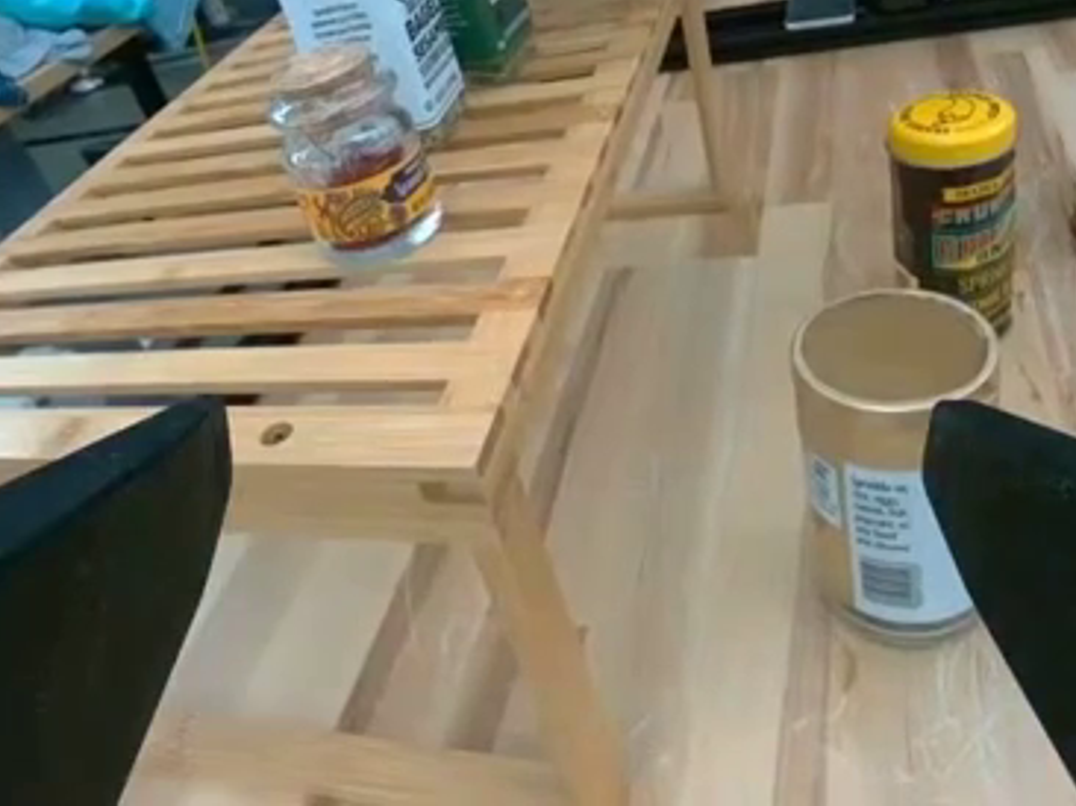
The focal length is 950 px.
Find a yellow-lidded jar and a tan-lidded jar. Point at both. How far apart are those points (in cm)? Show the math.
Yellow-lidded jar: at (956, 127), depth ≈ 39.5 cm
Tan-lidded jar: at (898, 348), depth ≈ 31.5 cm
Offset in the image plane ≈ 10.5 cm
Depth offset = 39.5 - 31.5 = 8.0 cm
Total distance = sqrt(offset in the image plane^2 + depth offset^2) = sqrt(10.5^2 + 8.0^2) = 13.2 cm
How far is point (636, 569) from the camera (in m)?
0.400
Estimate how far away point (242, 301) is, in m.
0.300
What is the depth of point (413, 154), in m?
0.290
